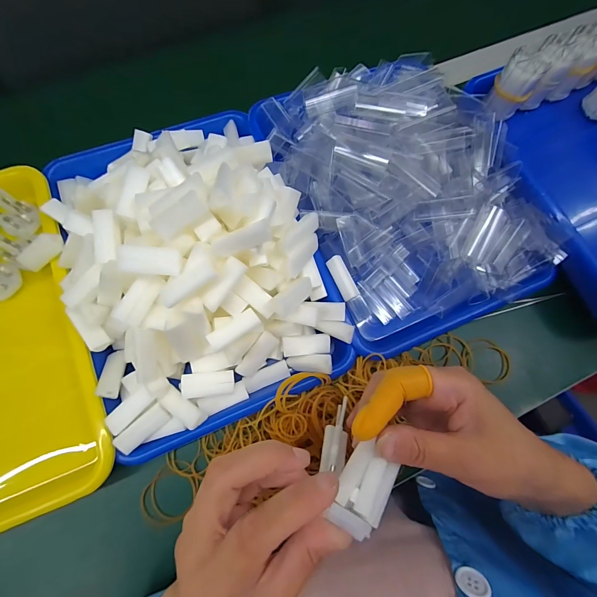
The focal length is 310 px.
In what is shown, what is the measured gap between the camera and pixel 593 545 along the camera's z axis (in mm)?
200

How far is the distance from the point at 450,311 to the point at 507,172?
159 mm

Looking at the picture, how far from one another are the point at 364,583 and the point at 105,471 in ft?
0.718

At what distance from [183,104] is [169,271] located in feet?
6.339

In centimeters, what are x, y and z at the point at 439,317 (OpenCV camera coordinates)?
(14.6, 2.0, 32.3)

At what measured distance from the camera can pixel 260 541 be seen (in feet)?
0.434

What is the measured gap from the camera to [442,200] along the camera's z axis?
31.8 cm

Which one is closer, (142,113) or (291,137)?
(291,137)

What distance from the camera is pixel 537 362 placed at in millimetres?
360

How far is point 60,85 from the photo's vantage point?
130.8cm

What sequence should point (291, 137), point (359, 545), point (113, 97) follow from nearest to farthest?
1. point (359, 545)
2. point (291, 137)
3. point (113, 97)

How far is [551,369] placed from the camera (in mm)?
355

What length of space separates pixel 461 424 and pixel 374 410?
0.178ft

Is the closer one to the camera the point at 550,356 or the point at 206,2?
the point at 550,356

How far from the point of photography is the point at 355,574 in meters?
0.222

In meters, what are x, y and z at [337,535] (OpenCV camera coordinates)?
(0.021, 0.128, 0.168)

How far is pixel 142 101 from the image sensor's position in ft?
5.271

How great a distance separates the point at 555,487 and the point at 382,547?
13.6 centimetres

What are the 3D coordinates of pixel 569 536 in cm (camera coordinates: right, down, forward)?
(18.0, 15.8, 20.6)

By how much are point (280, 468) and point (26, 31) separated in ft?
5.741

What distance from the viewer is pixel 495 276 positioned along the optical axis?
12.87 inches

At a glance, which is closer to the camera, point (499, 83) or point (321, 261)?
point (321, 261)

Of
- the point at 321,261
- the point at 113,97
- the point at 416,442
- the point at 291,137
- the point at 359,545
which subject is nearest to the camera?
the point at 416,442
